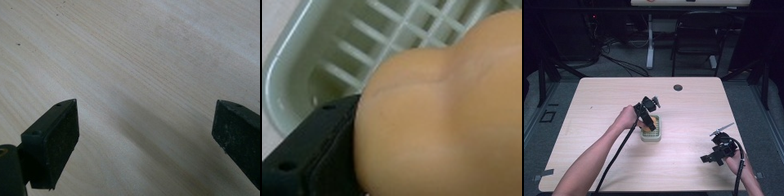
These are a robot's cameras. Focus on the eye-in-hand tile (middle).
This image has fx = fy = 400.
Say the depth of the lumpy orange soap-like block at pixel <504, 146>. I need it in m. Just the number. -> 0.07
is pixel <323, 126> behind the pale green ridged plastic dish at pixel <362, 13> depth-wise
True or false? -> false
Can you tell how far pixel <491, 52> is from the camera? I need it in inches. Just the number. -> 3
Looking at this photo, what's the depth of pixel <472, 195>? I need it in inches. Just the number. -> 3
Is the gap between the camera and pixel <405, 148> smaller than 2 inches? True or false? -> false
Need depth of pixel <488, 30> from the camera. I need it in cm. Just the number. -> 8
